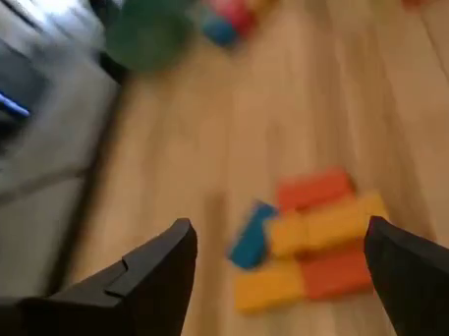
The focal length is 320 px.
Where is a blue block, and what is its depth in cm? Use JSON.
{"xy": [249, 252], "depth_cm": 27.2}
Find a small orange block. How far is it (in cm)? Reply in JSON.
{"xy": [268, 288], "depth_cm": 25.0}
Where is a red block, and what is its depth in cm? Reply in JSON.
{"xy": [336, 273], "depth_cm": 23.2}
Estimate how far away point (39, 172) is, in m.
2.383
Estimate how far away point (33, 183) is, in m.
2.346
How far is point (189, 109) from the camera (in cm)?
43.0
